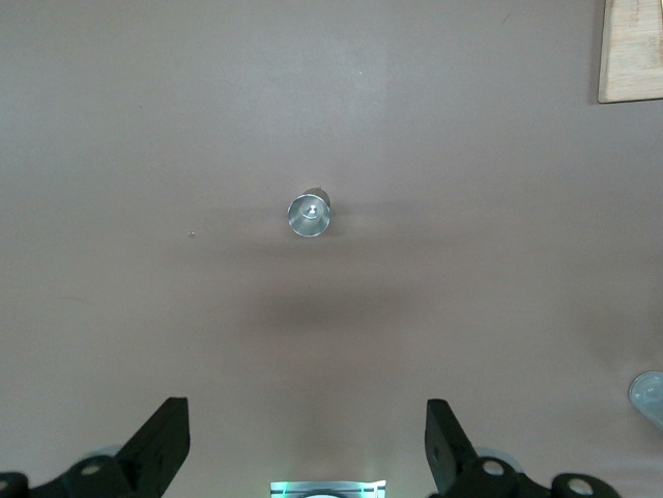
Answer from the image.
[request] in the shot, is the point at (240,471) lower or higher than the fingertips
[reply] lower
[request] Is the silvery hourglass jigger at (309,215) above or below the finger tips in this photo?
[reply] above
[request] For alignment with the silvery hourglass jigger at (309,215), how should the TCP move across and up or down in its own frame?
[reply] left 0.020 m / up 0.080 m
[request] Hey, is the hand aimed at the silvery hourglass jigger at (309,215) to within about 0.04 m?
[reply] no
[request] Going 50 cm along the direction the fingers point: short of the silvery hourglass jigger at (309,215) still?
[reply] no
